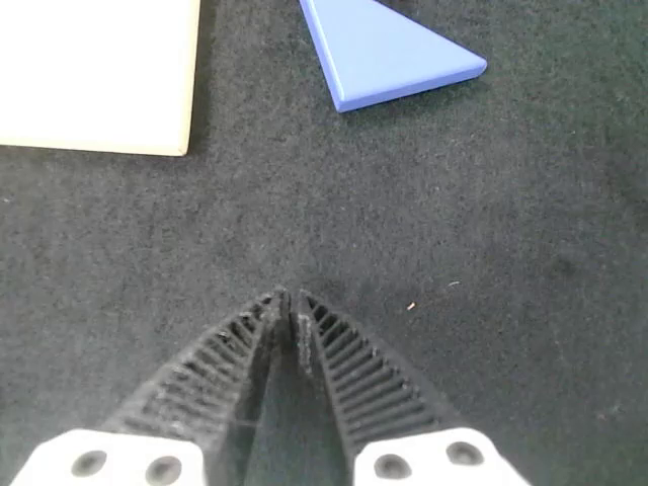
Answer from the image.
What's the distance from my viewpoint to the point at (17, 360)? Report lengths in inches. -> It's 5.5 in away.
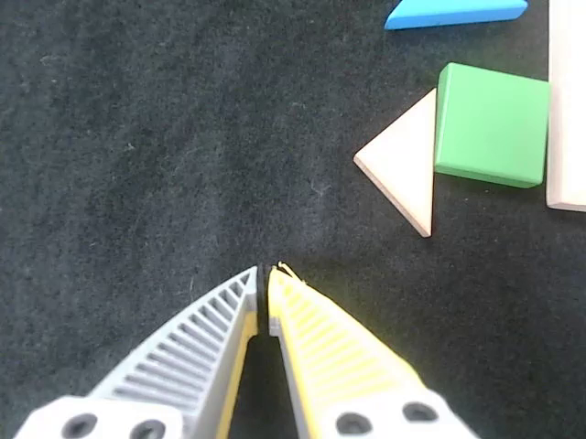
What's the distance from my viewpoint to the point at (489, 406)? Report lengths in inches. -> It's 5.3 in away.
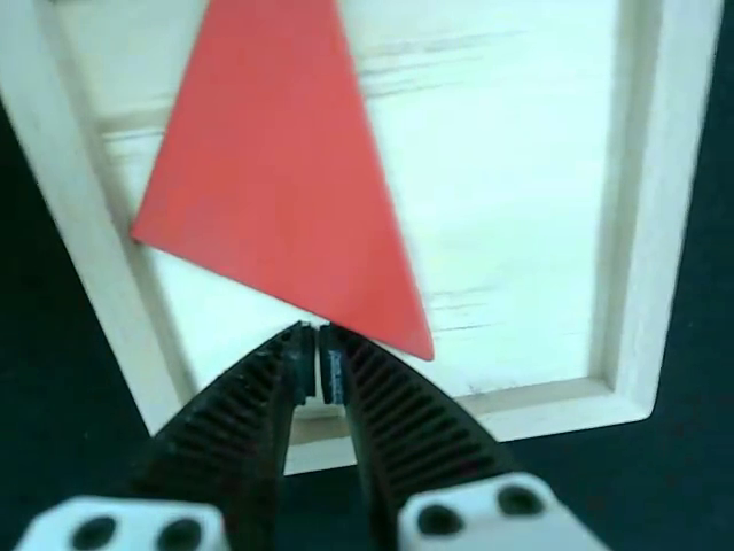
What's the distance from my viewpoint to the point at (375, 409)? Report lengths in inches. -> It's 3.9 in away.
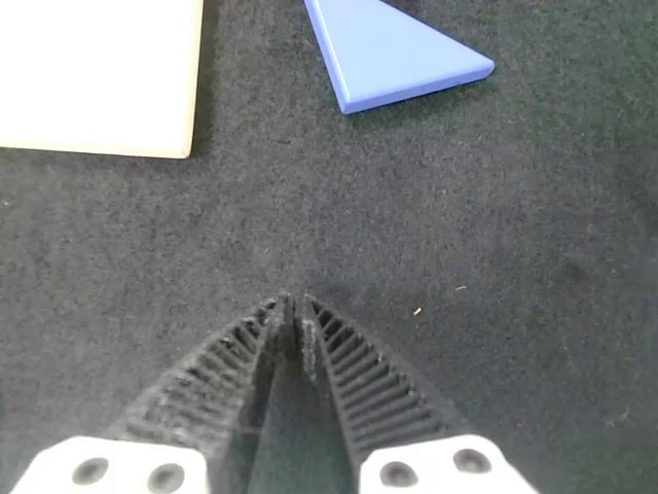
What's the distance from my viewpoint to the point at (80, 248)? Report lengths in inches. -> It's 5.6 in away.
